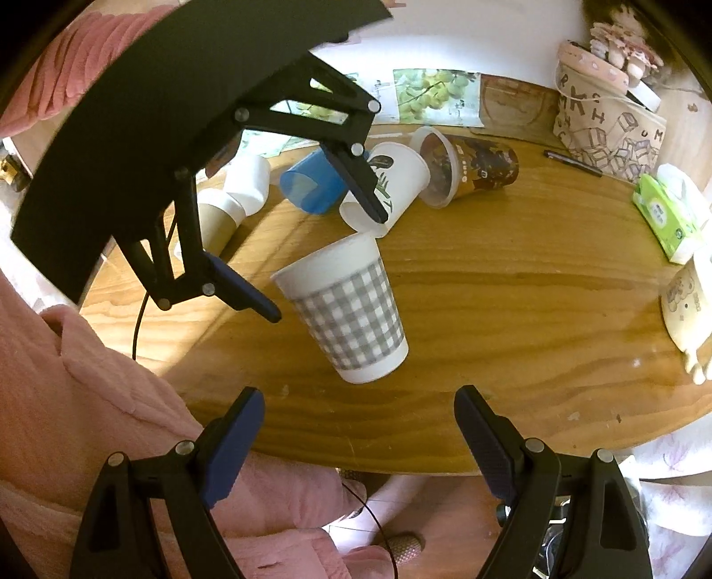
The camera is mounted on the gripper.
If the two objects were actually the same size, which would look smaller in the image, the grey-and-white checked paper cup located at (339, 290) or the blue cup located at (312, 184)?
the blue cup
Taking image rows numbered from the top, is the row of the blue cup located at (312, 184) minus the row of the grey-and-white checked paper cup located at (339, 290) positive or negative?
negative
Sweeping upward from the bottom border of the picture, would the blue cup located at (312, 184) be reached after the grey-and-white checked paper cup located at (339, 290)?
yes
